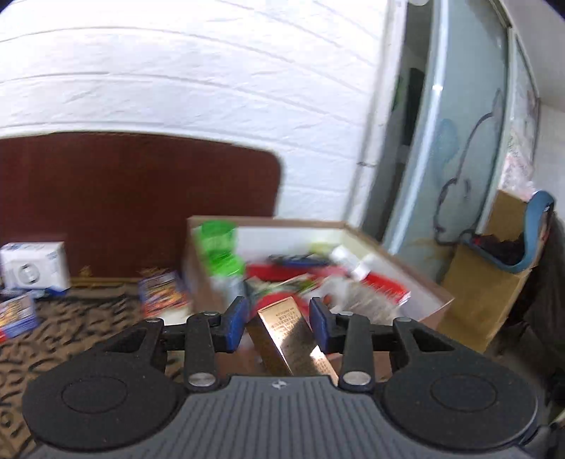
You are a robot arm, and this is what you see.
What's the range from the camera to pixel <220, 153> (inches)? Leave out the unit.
14.1
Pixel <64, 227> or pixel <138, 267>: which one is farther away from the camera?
pixel <138, 267>
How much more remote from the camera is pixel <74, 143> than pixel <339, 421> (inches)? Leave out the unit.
8.3
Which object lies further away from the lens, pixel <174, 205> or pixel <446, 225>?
pixel <446, 225>
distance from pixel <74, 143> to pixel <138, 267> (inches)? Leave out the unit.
8.4
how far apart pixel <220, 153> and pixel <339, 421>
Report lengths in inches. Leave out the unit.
14.4
